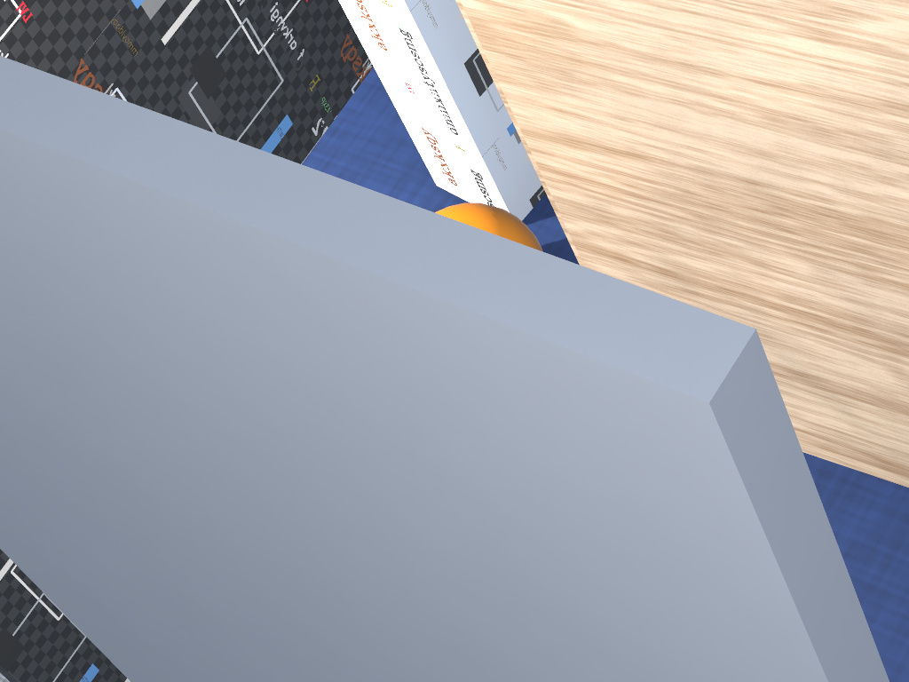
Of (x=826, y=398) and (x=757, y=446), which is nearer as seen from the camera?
(x=757, y=446)

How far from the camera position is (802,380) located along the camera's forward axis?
961 mm

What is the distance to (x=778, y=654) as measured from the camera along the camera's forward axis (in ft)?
1.928

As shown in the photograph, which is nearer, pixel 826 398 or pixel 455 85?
pixel 826 398

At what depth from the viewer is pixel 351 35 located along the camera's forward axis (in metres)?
1.621

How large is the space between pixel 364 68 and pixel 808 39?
3.021ft

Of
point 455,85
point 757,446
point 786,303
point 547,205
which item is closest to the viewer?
point 757,446

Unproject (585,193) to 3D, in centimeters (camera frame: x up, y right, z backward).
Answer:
(6.0, 5.3, -92.1)

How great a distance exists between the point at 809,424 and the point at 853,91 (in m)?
0.263

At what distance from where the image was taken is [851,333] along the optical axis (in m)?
0.903

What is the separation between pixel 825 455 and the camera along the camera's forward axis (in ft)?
3.320

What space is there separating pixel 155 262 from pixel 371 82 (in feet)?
2.081

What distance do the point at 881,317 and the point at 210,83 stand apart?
0.735 m

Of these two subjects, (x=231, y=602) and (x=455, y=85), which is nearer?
(x=231, y=602)

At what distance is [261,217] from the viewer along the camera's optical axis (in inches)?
21.53

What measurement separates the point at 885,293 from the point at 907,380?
63 millimetres

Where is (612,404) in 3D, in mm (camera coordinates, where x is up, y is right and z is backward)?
(-14, 35, -509)

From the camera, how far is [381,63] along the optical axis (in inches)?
42.97

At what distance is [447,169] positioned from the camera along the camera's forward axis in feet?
3.758

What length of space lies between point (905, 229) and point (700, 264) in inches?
4.80

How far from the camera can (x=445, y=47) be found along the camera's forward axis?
1.045 meters

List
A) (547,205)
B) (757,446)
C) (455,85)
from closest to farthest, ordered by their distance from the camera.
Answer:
(757,446) → (455,85) → (547,205)

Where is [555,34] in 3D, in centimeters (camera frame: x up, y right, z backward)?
(11.1, 3.7, -82.9)
